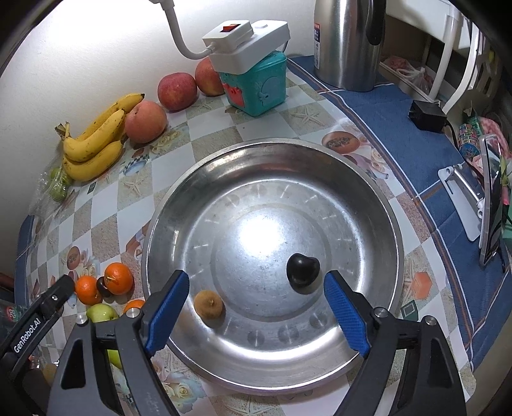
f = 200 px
What is the depth value of the steel bowl in centimeters? Digits only.

16.3

Width across the dark cherry, please. Use centimeters. Digits only.

3.0

Is the teal box nearer the camera than the small brown fruit, or is it the reverse?

small brown fruit

How far away does the dark cherry sit from the point where this was shot in centimeters? Digits only.

15.3

